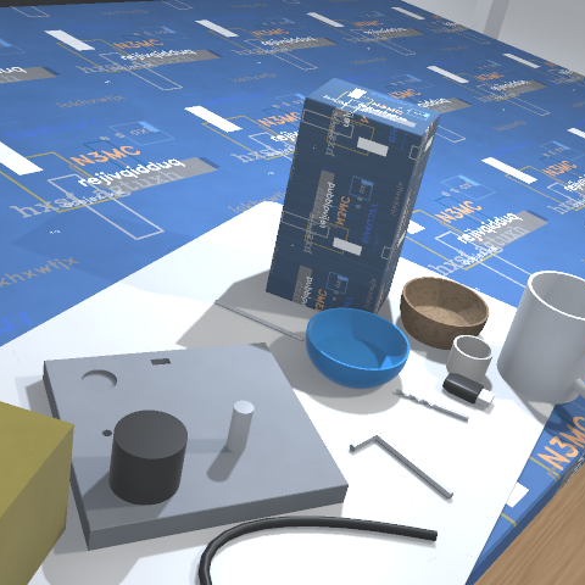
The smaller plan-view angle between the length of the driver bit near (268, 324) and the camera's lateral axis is 26°.
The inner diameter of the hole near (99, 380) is 0.9 inches.
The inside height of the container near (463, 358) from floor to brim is 0.7 inches.
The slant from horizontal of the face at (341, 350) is 0°.
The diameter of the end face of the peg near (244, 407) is 0.5 inches.
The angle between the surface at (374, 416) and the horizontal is 0°.
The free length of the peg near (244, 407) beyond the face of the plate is 1.3 inches.
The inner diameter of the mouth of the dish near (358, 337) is 3.1 inches.
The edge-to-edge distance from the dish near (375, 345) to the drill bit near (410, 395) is 0.3 inches.
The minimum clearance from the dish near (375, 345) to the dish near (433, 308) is 1.2 inches.
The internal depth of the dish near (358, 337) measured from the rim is 0.9 inches.
